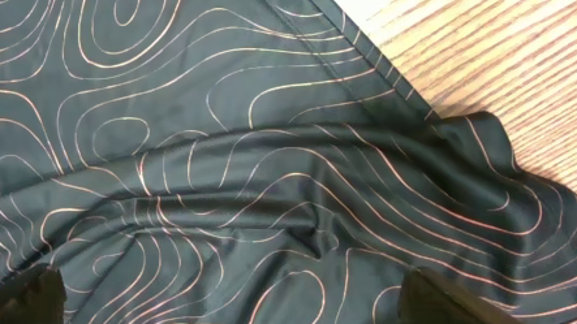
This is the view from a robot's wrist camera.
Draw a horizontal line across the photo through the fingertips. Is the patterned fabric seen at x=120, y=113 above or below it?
Above
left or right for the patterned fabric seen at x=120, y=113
Left
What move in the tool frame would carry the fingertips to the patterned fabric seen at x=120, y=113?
Left 73 millimetres, then down 32 millimetres, then forward 185 millimetres
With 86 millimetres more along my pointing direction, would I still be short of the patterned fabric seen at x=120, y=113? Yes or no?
Yes
